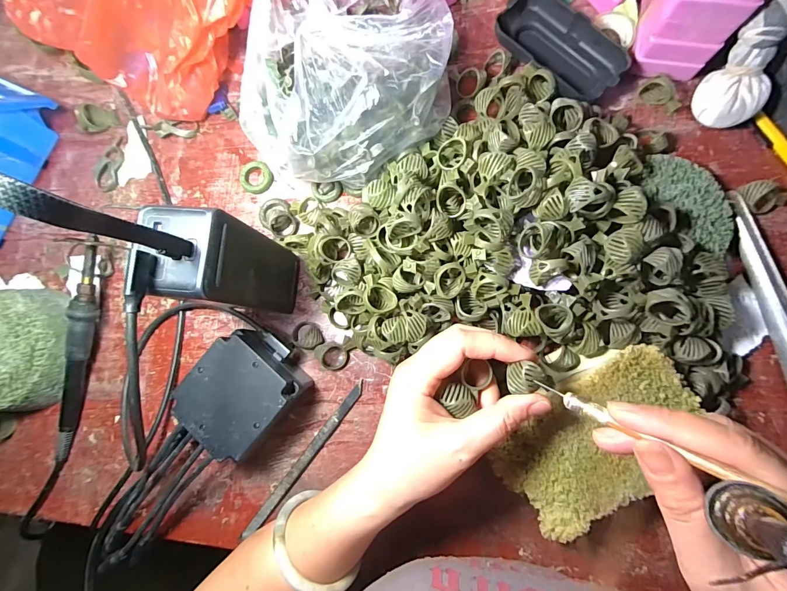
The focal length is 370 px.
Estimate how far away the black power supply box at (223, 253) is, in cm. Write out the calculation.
Opposite edges: (131, 248), (299, 269)
Real span: about 12.5 cm
Span in pixels = sqrt((299 - 131)^2 + (269 - 248)^2) = 169 px
Distance from the camera = focal length * real span / span in pixels = 370 * 12.5 / 169 = 27.4 cm
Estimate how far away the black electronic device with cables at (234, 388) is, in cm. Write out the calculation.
Opposite edges: (281, 342), (194, 439)
Real span: about 10.7 cm
Span in pixels = sqrt((281 - 194)^2 + (439 - 342)^2) = 130 px
Distance from the camera = focal length * real span / span in pixels = 370 * 10.7 / 130 = 30.5 cm
